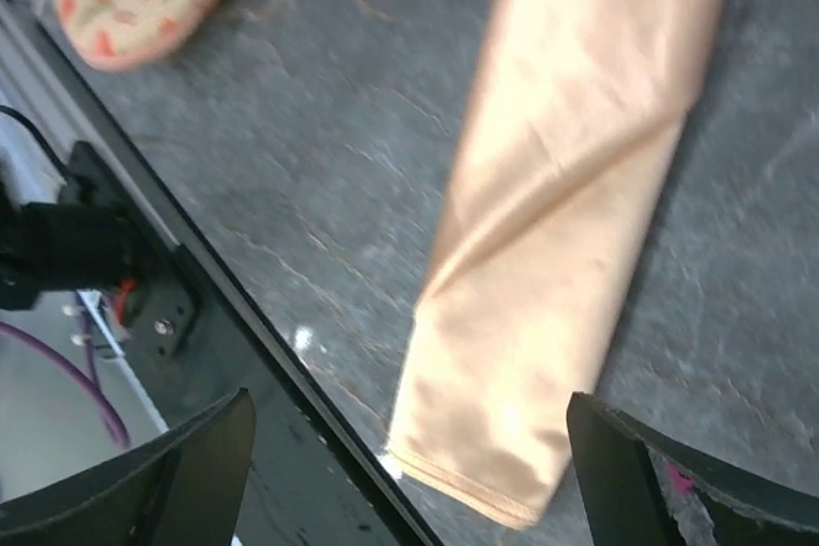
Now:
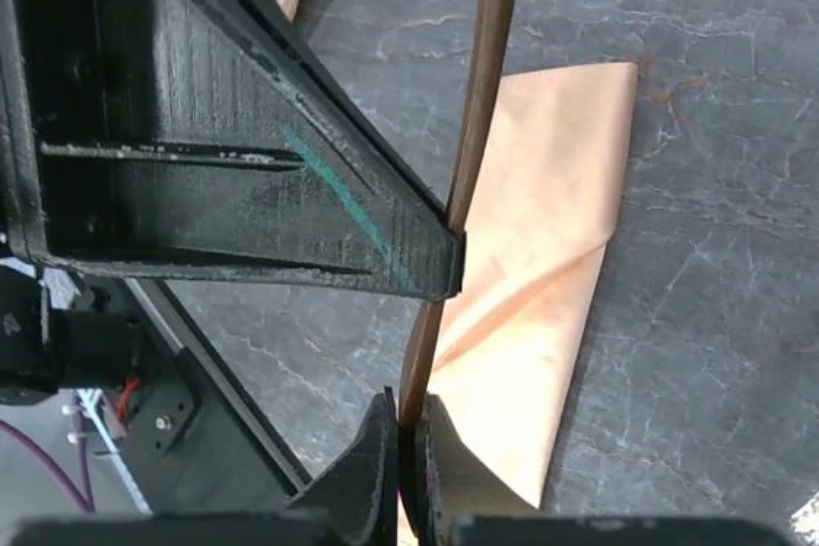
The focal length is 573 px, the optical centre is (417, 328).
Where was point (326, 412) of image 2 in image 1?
[335, 319]
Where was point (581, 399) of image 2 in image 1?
[638, 312]
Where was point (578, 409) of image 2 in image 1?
[634, 325]
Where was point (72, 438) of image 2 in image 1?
[77, 340]
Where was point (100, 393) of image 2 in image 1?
[99, 295]
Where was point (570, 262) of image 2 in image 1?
[635, 137]
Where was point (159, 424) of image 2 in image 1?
[160, 328]
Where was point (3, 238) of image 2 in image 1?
moved
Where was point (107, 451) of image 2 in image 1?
[113, 355]
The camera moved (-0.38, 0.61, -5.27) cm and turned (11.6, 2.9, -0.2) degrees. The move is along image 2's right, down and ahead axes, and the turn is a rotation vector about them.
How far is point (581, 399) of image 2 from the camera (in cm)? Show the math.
Same point in image 1: (638, 312)
Lens distortion: small
Corrected for the turn = (638, 312) rotated by (-11.6, -2.9, 0.2) degrees = (608, 429)
Parallax in y = 429 - 399 = 30 px
Pixels from centre = 429 - 328 = 101 px
Depth = (focal length * move down - pixels from centre * move ahead) / parallax = (573 * 0.61 - 101 * (-5.27)) / 30 = (349.53 - (-532.27)) / 30 = 881.8 / 30 = 29.4 cm
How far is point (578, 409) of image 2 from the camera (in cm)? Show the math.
Same point in image 1: (634, 325)
Lens distortion: small
Corrected for the turn = (634, 325) rotated by (-11.6, -2.9, 0.2) degrees = (605, 442)
Parallax in y = 442 - 409 = 33 px
Pixels from centre = 442 - 328 = 114 px
Depth = (focal length * move down - pixels from centre * move ahead) / parallax = (573 * 0.61 - 114 * (-5.27)) / 33 = (349.53 - (-600.78)) / 33 = 950.31 / 33 = 28.8 cm
